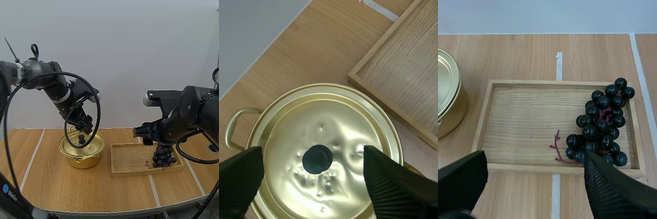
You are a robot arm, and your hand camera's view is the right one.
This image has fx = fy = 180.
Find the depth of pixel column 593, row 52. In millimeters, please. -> It's 377 millimeters away.
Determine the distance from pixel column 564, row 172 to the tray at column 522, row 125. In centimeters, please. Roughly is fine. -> Just about 11 centimeters.
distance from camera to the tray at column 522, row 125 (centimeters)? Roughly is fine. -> Looks like 31 centimeters.
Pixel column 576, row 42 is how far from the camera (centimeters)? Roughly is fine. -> Roughly 39 centimeters from the viewpoint.
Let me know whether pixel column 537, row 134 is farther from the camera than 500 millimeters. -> Nope.
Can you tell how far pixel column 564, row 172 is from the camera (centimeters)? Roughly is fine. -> I'd say 26 centimeters.
